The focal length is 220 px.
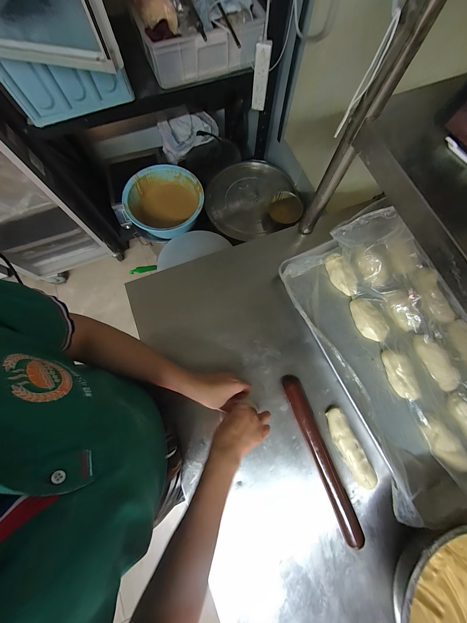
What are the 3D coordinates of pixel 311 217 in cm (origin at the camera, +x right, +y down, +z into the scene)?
(19.8, -23.7, 55.4)

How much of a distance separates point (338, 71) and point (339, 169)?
716mm

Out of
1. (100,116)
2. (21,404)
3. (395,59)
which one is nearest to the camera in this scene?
(21,404)

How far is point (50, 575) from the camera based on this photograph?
5.54 inches

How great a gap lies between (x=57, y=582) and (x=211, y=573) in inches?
20.55

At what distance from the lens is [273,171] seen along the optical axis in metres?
1.144

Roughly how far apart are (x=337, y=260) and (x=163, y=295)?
0.461m

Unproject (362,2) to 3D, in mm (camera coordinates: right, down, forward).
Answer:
(350, -841, 595)

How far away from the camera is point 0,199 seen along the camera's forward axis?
3.085ft

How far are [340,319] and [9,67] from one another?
1197 mm

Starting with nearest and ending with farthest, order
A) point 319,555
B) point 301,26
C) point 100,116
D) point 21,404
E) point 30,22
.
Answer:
point 21,404 → point 319,555 → point 30,22 → point 301,26 → point 100,116

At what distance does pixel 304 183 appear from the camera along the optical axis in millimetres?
1065

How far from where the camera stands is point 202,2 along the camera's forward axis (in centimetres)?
77.9

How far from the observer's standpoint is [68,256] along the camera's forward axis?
4.333 feet

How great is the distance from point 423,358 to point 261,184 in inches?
41.74

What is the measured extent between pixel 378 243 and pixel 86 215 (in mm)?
1337

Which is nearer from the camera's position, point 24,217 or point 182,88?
point 182,88

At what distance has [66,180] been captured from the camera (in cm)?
103.3

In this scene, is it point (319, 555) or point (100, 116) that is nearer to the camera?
point (319, 555)

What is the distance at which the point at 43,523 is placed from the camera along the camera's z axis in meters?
0.152

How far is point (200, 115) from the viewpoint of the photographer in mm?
1315

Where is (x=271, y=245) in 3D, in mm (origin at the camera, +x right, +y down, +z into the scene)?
(107, -185, 613)

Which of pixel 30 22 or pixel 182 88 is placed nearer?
pixel 30 22
